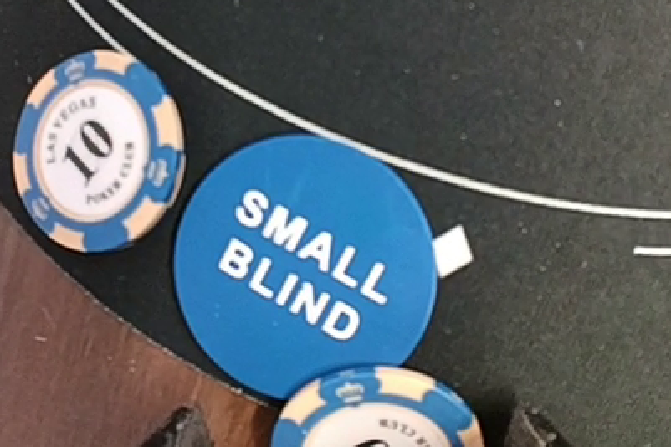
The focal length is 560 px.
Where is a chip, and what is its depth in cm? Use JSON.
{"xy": [377, 446], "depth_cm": 9.4}
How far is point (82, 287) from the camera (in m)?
0.110
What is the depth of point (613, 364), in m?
0.093
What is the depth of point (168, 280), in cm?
10.5
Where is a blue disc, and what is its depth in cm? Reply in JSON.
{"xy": [307, 278], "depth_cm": 9.8}
